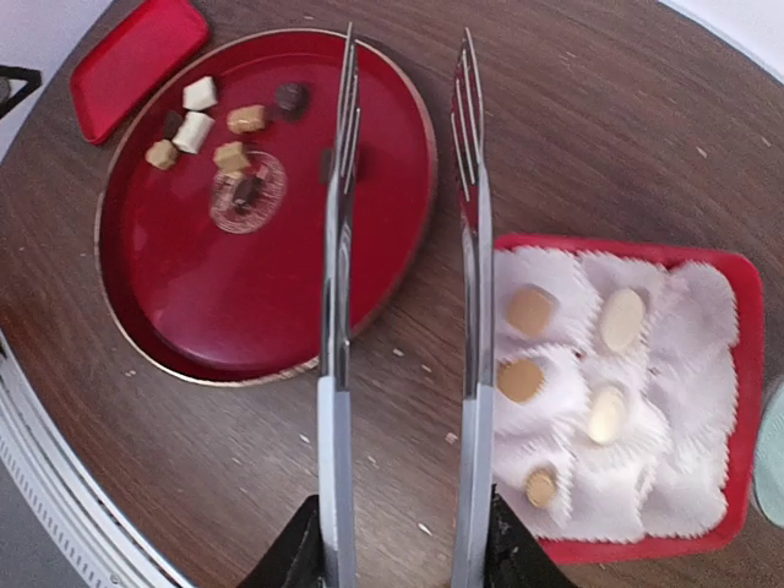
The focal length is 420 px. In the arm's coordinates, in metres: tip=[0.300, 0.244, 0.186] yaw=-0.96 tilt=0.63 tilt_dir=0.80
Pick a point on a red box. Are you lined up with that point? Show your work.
Red box: at (739, 270)
Where the gripper would land, going straight down: (442, 428)
Offset right in the image: about 0.198 m
Offset up in the image: about 0.084 m
Image right, in the arm's axes = (cos(yaw), sin(yaw)) = (cos(-0.96), sin(-0.96)) = (0.574, -0.819)
Image up, in the arm's axes = (-sin(yaw), cos(yaw)) = (0.819, 0.574)
Move = offset right * image right + offset up * image up = 0.198 * (0.574, -0.819) + 0.084 * (0.819, 0.574) = (0.182, -0.114) m
Goal = tip + move = (0.300, 0.244) + (0.182, -0.114) = (0.482, 0.130) m
Distance to move = sqrt(0.182^2 + (-0.114)^2) = 0.215 m
Lined up (within 0.02 m)? 0.215 >= 0.02, so no
